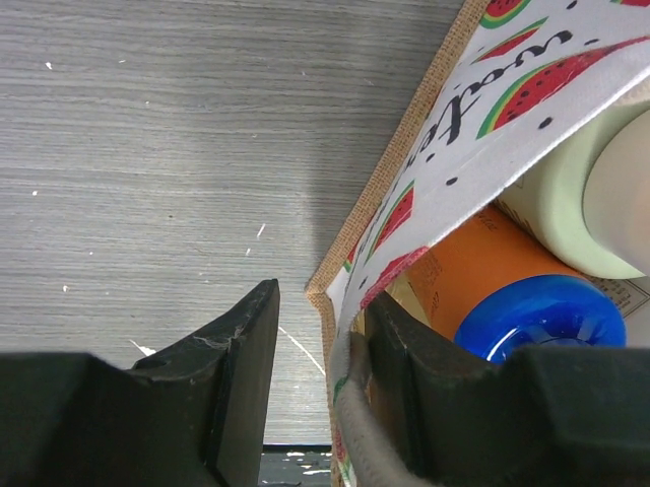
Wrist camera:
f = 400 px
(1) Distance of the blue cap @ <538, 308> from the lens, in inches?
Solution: About 4.7 inches.
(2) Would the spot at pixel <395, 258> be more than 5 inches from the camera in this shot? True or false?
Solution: False.
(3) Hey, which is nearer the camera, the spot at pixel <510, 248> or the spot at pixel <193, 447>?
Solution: The spot at pixel <193, 447> is closer.
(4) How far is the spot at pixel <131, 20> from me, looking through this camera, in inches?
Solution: I'd estimate 7.6 inches.
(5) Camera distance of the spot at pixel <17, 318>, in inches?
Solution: Approximately 10.5 inches.
